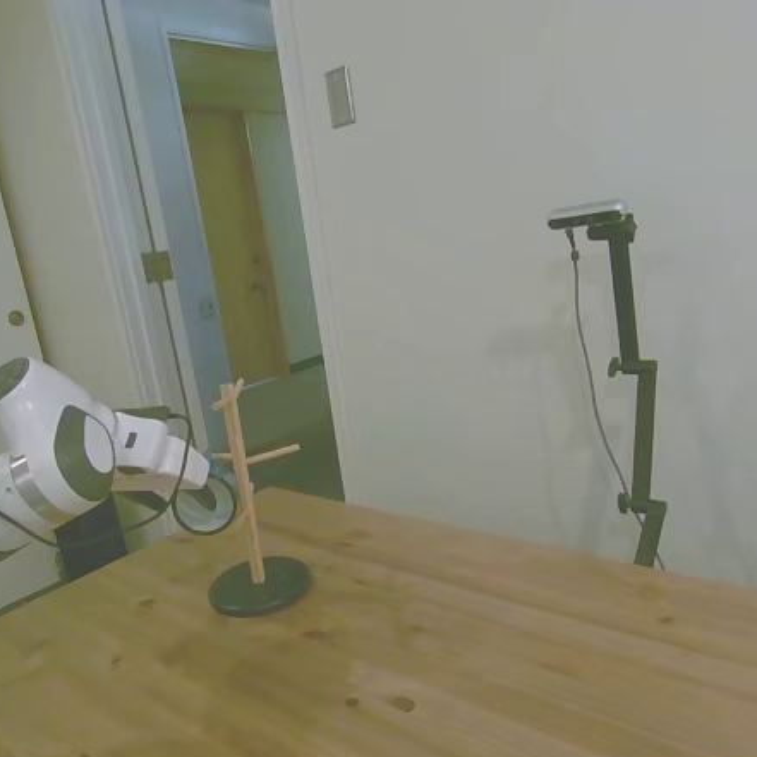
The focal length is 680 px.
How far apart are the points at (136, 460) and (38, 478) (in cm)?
13.4
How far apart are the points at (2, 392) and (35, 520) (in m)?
0.13
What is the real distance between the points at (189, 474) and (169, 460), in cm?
3.3
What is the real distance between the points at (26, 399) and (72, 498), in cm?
11.3
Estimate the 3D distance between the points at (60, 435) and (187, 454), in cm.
17.7
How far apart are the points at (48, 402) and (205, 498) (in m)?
0.29
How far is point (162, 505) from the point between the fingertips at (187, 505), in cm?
4.1
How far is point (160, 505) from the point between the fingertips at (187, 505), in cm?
4.2
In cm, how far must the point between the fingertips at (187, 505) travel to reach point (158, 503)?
4.3
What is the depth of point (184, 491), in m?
0.90
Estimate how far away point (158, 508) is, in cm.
98.3
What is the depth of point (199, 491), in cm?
91.9
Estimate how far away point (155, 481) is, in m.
0.86
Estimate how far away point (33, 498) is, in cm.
67.0
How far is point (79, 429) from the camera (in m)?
0.69
